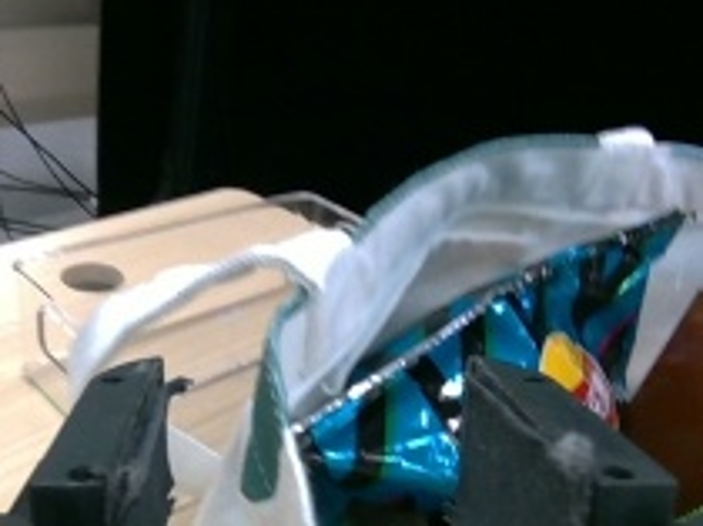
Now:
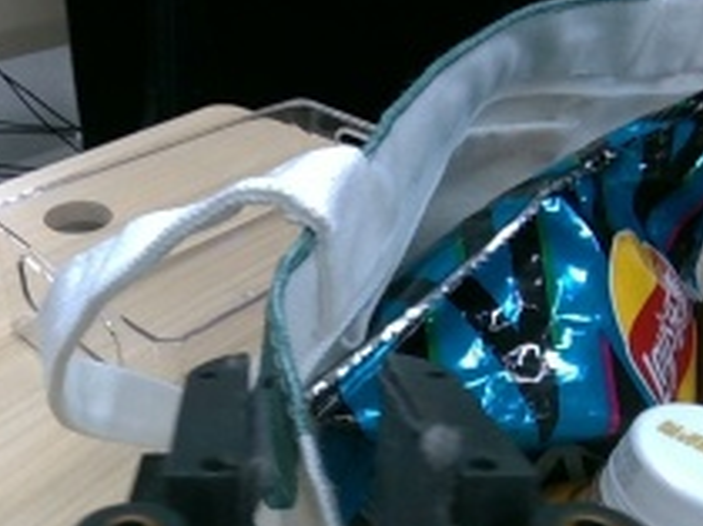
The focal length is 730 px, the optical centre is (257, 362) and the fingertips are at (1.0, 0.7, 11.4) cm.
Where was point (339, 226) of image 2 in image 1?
[327, 290]
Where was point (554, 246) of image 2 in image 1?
[496, 339]
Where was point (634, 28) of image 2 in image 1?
[585, 169]
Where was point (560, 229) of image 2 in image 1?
[503, 326]
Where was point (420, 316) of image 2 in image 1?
[382, 383]
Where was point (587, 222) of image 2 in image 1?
[525, 323]
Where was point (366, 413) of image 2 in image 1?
[331, 456]
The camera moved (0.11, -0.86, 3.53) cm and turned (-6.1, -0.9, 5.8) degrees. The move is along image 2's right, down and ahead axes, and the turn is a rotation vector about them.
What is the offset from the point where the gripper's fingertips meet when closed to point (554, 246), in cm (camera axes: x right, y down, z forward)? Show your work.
Same point in image 1: (496, 339)
Lens distortion: small
Corrected for the turn = (496, 339) rotated by (6.1, 0.9, -5.8) degrees = (504, 235)
Parallax in x = 504 - 554 = -50 px
Pixels from centre = 504 - 257 = 247 px
Depth = (focal length * move right - pixels from centre * move ahead) / parallax = (730 * 0.11 - 247 * 3.53) / (-50) = (80.3 - 871.91) / (-50) = -791.61 / (-50) = 15.8 cm
Right of the camera = (x - centre x) * depth / focal length = (554 - 257) * 15.8 / 730 = 6.4 cm
Down from the camera = (y - centre y) * depth / focal length = (246 - 362) * 15.8 / 730 = -2.5 cm
Offset = (right, down, depth) - fingertips = (6.4, -2.5, 15.8) - (1.0, 0.7, 11.4) = (5.4, -3.2, 4.4) cm
Between the fingers? no
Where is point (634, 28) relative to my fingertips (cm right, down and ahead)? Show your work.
Same point in image 1: (585, 169)
Lens distortion: small
Corrected for the turn = (585, 169) rotated by (6.1, 0.9, -5.8) degrees = (585, 47)
Parallax in x = 585 - 634 = -49 px
Pixels from centre = 585 - 257 = 328 px
Depth = (focal length * move right - pixels from centre * move ahead) / parallax = (730 * 0.11 - 328 * 3.53) / (-49) = (80.3 - 1157.84) / (-49) = -1077.54 / (-49) = 22.0 cm
Right of the camera: about 11.5 cm
Down from the camera: about -10.2 cm
Offset = (right, down, depth) - fingertips = (11.5, -10.2, 22.0) - (1.0, 0.7, 11.4) = (10.5, -10.9, 10.6) cm
Between the fingers? no
